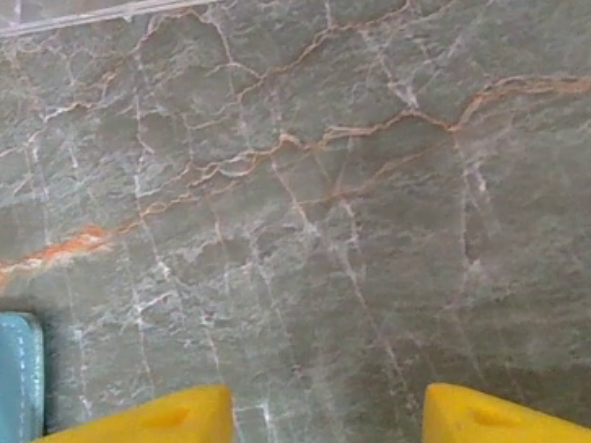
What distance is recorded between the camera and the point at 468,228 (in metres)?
0.105

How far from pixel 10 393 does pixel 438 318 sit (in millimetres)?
100

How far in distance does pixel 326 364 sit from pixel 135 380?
4.5 cm

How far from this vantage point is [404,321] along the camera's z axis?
0.110m

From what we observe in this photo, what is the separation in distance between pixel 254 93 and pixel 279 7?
1.8 centimetres

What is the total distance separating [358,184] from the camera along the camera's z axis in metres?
0.114

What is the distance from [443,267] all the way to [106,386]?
0.080 metres

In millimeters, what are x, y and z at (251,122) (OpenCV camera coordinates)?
(-9, -20, 126)

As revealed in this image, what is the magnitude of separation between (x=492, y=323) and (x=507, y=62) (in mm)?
43

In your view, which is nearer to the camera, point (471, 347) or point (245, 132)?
point (471, 347)

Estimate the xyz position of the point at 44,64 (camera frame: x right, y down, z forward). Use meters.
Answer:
(-0.061, -0.039, 0.157)

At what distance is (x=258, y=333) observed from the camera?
0.124 meters

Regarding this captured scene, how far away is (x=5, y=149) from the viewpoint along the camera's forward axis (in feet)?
0.532

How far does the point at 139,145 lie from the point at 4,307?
56mm

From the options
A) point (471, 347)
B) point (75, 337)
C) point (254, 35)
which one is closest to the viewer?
point (471, 347)

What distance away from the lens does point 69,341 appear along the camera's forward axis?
14.8 centimetres

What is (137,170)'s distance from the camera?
140 millimetres

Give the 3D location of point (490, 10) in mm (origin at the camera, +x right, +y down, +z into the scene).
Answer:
(33, -35, 103)

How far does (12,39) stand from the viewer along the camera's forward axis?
0.163 m

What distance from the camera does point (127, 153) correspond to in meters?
0.142

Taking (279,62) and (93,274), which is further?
(93,274)

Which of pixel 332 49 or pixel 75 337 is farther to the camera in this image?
pixel 75 337

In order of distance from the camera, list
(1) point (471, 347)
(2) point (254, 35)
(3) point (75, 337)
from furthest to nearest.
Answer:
(3) point (75, 337) → (2) point (254, 35) → (1) point (471, 347)
